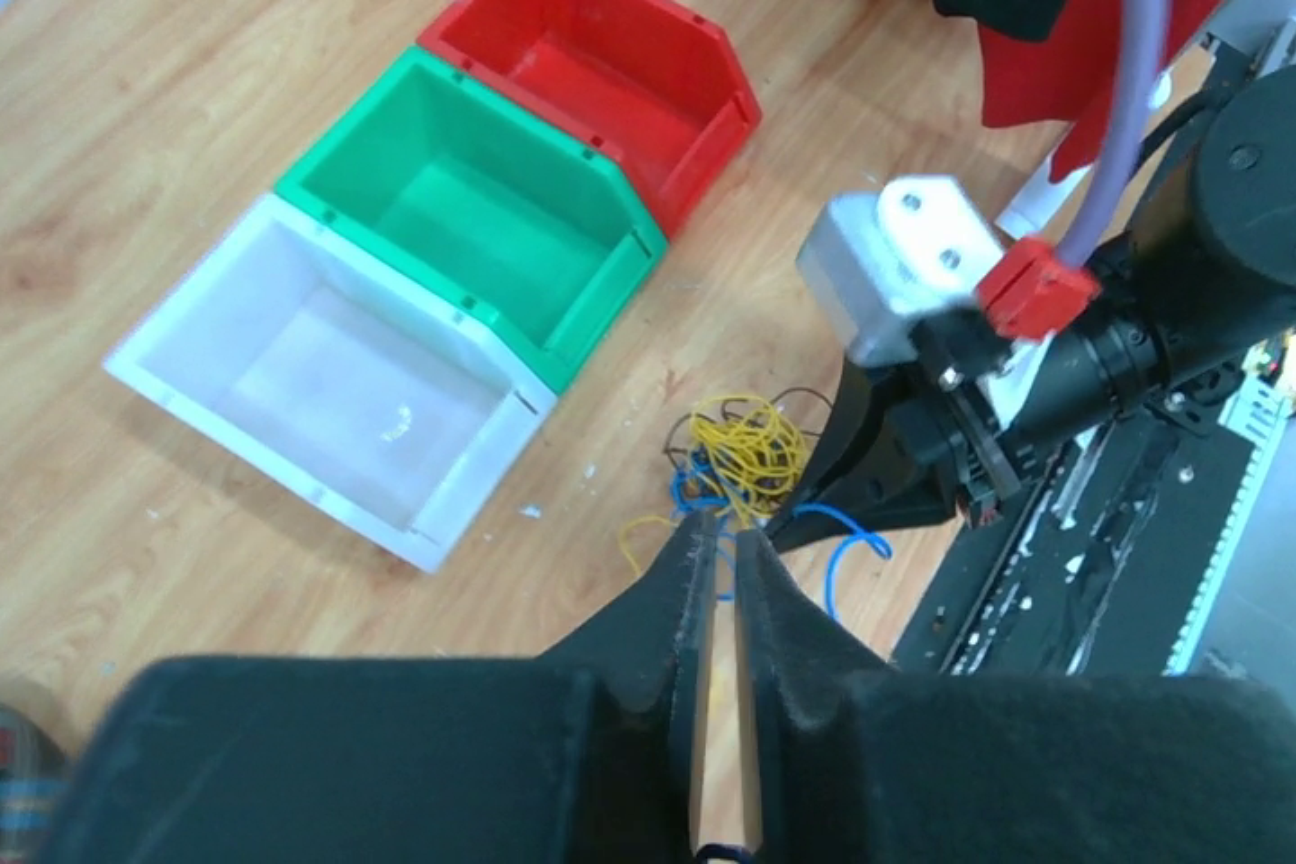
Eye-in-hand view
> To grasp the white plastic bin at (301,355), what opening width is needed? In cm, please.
11.9cm
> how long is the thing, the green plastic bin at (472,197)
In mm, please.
184mm
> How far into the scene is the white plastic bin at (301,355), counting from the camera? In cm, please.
46.5cm
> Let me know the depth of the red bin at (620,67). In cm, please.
54.3cm
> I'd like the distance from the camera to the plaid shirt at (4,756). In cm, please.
36.3cm
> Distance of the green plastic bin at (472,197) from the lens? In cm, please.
50.8cm
